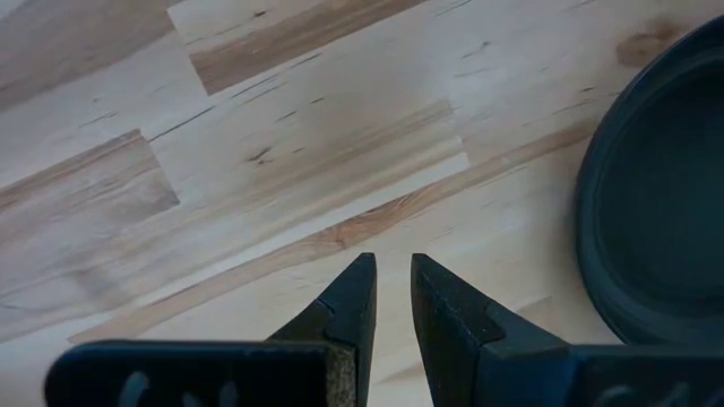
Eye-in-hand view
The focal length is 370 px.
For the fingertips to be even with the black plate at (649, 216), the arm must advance 0.099 m.
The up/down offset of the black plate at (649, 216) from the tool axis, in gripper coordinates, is 0.022 m down.
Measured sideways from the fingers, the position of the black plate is 0.155 m to the right.
